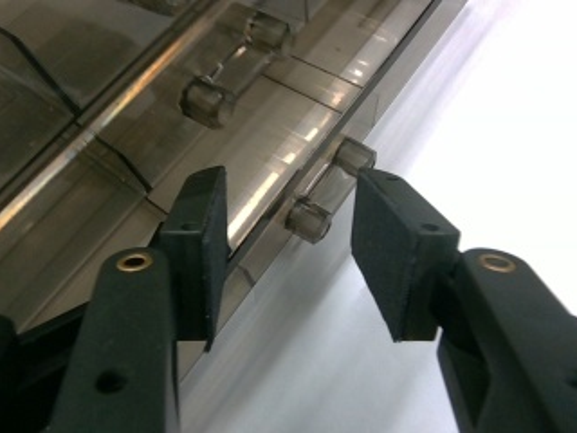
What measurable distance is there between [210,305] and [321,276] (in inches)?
2.21

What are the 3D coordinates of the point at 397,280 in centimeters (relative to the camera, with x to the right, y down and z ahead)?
(2.2, 1.3, 8.2)

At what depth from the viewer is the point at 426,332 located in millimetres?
84

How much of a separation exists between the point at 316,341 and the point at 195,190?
0.061 m

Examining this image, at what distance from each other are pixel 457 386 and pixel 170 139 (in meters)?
0.082

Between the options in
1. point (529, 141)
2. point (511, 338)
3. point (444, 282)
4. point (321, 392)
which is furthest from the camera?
point (529, 141)

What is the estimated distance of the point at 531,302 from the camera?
0.064m

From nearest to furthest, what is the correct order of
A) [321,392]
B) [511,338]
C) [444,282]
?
[511,338]
[444,282]
[321,392]

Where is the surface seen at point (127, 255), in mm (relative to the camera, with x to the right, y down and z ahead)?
(-31, 7, 73)

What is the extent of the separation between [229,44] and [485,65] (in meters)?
0.113

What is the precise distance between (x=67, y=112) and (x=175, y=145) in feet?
0.086

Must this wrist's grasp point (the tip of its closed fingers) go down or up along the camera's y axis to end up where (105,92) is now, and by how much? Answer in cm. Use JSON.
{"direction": "up", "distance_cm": 2.0}

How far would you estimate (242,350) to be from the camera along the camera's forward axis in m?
0.121

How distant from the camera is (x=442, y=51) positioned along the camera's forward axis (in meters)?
0.165

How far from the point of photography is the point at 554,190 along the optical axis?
5.34 inches

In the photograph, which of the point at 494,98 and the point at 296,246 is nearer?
the point at 296,246

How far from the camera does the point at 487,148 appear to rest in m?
0.144

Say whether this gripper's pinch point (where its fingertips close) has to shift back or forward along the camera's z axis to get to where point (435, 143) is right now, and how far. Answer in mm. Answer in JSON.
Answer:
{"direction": "forward", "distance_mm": 39}

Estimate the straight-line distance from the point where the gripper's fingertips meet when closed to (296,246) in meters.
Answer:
0.028

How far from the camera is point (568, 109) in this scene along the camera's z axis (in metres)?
0.148

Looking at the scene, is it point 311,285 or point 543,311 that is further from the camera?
point 311,285

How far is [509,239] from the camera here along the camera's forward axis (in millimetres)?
130

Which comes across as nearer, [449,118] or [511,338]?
[511,338]

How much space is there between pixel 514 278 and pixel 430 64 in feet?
0.393

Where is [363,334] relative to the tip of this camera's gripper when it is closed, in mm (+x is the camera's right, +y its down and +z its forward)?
(25, 41, 13)

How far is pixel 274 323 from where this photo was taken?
12.4 centimetres

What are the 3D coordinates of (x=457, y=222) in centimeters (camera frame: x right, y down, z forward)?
(5.6, 0.2, 13.3)
